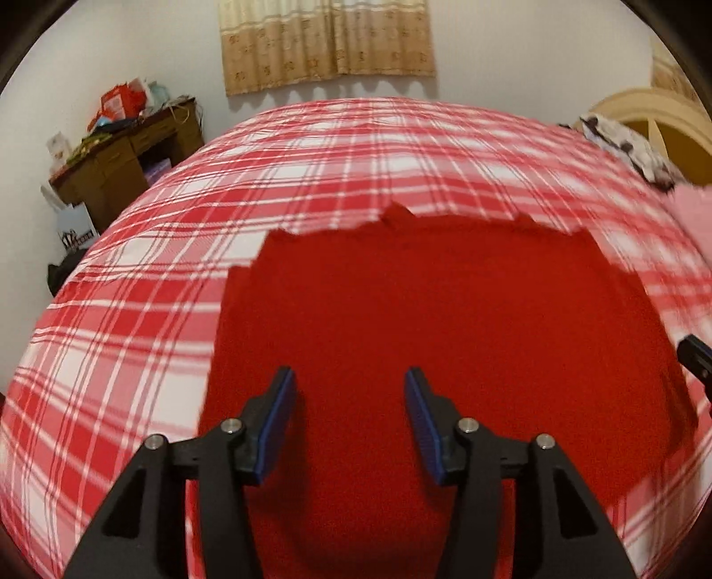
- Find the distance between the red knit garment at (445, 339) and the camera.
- approximately 13.9 cm
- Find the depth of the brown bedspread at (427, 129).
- not in this picture
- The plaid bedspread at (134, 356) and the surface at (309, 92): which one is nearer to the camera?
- the plaid bedspread at (134, 356)
